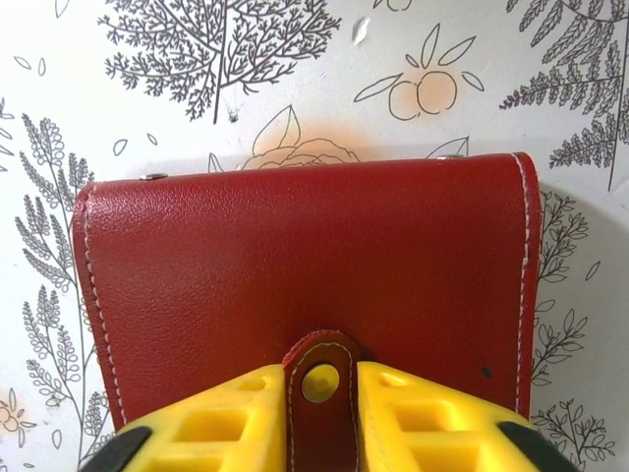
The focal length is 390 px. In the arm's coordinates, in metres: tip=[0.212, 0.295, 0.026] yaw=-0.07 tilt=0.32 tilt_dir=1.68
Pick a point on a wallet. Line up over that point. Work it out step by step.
Wallet: at (305, 256)
Going straight down, the gripper lands at: (322, 382)
Gap right in the picture ≈ -0.003 m
Gap up in the picture ≈ 0.032 m
Picture right, in the arm's axes = (cos(yaw), sin(yaw)) = (cos(-0.07), sin(-0.07)) = (0.998, -0.070)
Picture up, in the arm's axes = (-sin(yaw), cos(yaw)) = (0.070, 0.998)
Move = gap right × picture right + gap up × picture up = -0.003 × (0.998, -0.070) + 0.032 × (0.070, 0.998) = (-0.001, 0.032) m
Target = tip + move = (0.212, 0.295) + (-0.001, 0.032) = (0.211, 0.327) m
Distance to move = √((-0.001)² + 0.032²) = 0.032 m
Lined up before the move (within 0.02 m)? 0.032 ≥ 0.02, so no
